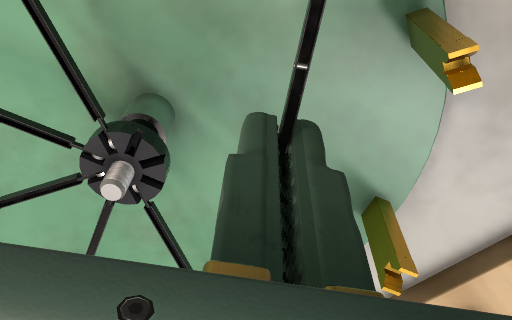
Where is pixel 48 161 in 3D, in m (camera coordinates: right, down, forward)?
(-0.116, 0.001, 0.248)

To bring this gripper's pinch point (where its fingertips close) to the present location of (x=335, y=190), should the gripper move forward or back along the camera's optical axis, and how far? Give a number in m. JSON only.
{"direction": "back", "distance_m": 0.039}

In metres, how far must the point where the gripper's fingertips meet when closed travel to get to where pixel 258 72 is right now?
0.076

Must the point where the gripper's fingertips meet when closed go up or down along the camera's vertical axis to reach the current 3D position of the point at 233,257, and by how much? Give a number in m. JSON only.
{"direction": "down", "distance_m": 0.025}

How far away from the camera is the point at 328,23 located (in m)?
0.205

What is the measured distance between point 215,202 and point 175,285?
0.198 metres

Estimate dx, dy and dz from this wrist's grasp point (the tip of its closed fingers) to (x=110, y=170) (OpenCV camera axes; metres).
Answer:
(-0.065, 0.011, 0.025)

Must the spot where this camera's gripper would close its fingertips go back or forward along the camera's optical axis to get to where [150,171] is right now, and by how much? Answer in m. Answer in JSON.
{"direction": "forward", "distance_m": 0.033}

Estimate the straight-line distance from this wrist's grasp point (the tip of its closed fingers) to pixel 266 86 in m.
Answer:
0.076

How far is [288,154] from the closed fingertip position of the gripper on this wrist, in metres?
0.016

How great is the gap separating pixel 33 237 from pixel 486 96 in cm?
27.6

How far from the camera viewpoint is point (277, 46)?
21.1 centimetres

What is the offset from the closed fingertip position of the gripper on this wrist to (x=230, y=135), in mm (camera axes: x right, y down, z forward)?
(-21, -7, 85)

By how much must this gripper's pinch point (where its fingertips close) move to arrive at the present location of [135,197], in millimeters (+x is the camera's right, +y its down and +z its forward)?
(-60, 23, 41)

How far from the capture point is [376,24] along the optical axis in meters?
0.205

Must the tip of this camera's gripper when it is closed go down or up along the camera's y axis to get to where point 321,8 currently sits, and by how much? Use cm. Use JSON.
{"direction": "up", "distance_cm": 3.3}

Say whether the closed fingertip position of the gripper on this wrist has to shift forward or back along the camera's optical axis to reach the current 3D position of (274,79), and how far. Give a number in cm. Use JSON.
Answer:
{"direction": "forward", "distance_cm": 6.8}

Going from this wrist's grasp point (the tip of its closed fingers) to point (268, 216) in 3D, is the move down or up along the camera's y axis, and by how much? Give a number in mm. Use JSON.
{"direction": "down", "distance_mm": 19}

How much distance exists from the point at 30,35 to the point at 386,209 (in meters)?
0.202

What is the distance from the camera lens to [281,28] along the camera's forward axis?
207 mm
